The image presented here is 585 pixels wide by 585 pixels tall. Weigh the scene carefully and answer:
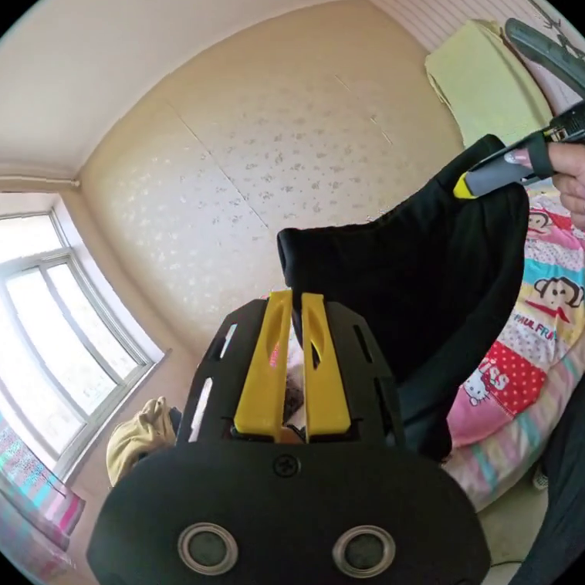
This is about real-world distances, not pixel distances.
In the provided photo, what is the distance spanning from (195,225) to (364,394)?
2.076m

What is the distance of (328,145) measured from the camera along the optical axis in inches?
63.41

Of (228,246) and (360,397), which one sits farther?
(228,246)

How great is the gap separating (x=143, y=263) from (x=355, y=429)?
95.49 inches

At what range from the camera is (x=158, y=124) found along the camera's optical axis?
58.83 inches

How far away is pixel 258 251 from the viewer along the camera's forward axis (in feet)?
6.225

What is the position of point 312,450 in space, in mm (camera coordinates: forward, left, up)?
(49, -5, -42)

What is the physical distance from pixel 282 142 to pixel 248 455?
204.6cm

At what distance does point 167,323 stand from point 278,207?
1620 mm

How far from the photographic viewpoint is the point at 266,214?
1805 millimetres

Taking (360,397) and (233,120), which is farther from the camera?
(233,120)

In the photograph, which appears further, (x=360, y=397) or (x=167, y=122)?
(x=167, y=122)

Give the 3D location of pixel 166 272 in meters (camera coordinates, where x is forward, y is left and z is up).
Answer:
(1.944, 1.246, 0.198)

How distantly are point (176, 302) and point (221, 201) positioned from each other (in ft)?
3.550

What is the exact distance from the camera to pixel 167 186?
1697 mm

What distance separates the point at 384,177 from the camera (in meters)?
1.674

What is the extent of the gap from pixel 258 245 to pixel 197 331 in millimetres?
1105

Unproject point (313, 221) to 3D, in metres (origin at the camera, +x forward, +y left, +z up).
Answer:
(1.817, -0.182, 0.608)

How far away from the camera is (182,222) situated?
1810mm

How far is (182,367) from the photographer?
1.868 m

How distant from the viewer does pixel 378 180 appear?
66.40 inches
